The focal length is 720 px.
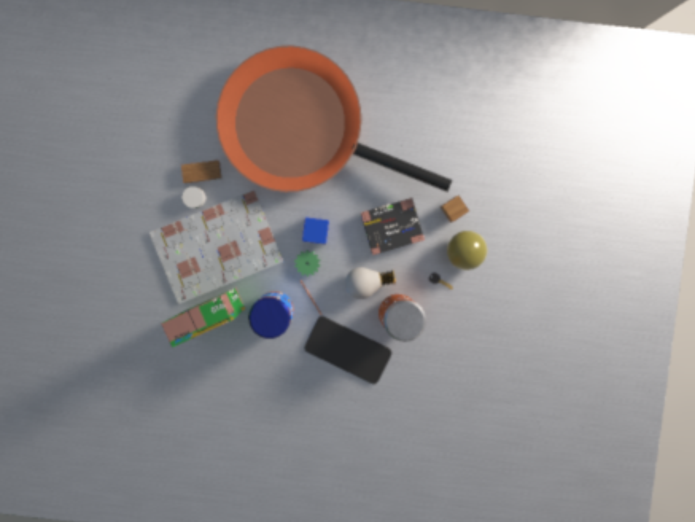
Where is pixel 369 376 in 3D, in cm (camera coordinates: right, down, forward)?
(3.8, 19.8, 123.2)

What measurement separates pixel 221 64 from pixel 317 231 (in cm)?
32.9

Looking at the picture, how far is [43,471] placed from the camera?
4.029 ft

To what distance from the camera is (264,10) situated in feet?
3.977

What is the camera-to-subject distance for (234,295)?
1.177m

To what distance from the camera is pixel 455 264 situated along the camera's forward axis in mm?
1194

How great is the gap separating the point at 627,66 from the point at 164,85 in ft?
2.590

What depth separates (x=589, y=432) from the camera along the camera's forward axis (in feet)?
4.119

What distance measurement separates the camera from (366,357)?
4.036 feet

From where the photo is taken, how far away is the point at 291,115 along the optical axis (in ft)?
3.989

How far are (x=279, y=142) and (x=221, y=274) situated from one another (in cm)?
24.5

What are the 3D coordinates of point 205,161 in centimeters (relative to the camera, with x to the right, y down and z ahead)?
(-23.8, -16.7, 120.0)

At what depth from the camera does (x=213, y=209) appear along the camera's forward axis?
1212 mm

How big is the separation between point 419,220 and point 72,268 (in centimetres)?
59.7

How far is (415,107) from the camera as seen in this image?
4.022 feet

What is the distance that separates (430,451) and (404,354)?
6.89 inches

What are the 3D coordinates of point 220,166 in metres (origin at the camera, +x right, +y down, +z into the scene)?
(-0.217, -0.161, 1.218)

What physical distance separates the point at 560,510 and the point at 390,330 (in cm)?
46.8
